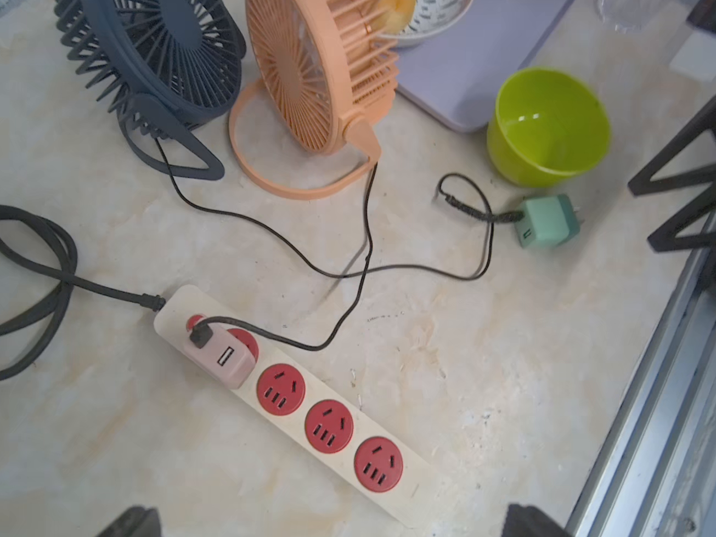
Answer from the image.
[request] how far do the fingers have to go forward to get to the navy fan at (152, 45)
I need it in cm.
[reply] 24.6 centimeters
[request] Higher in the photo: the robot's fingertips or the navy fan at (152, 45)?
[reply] the navy fan at (152, 45)
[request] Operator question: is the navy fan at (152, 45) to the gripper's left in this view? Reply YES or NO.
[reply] YES
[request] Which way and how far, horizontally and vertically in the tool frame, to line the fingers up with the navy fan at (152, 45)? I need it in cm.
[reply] left by 11.7 centimeters / up by 12.5 centimeters
